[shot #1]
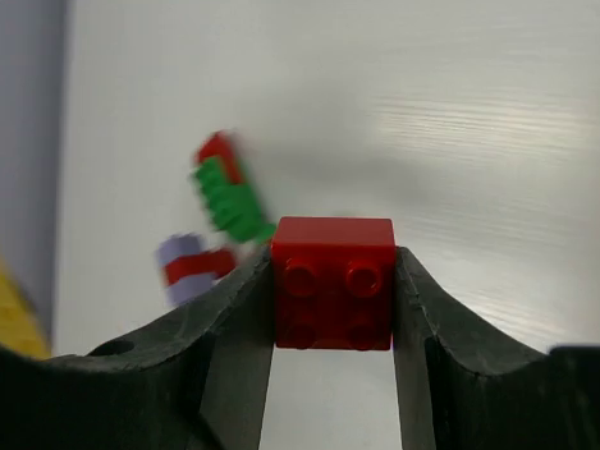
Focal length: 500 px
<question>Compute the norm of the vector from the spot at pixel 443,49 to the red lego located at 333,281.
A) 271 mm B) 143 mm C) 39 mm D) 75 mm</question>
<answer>A</answer>
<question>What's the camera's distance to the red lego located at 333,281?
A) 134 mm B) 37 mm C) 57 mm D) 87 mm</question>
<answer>A</answer>
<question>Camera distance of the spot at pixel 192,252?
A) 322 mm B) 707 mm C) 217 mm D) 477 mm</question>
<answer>D</answer>
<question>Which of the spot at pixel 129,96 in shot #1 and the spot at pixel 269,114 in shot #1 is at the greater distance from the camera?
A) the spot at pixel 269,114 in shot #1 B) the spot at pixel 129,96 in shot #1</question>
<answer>B</answer>
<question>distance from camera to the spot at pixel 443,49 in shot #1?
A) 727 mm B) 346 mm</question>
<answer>B</answer>
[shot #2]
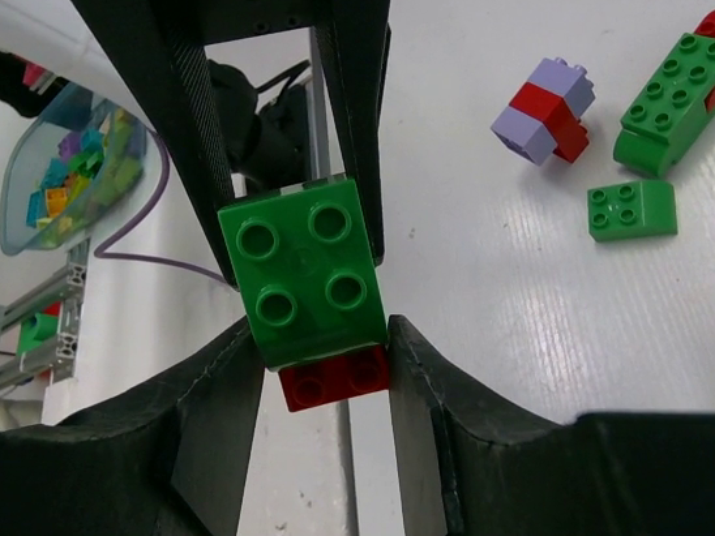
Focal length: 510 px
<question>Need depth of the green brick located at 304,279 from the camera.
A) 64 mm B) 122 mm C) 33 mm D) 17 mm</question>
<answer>B</answer>
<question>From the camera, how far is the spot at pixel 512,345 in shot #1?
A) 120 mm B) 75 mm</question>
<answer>B</answer>
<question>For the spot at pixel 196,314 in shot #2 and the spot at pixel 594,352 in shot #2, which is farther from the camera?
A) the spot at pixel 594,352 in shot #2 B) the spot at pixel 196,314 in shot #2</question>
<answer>B</answer>
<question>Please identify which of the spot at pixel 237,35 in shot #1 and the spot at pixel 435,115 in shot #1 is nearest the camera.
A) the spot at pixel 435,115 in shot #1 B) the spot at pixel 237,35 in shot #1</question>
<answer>A</answer>
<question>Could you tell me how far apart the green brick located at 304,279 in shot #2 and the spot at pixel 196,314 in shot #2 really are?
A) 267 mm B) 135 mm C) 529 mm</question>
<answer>C</answer>
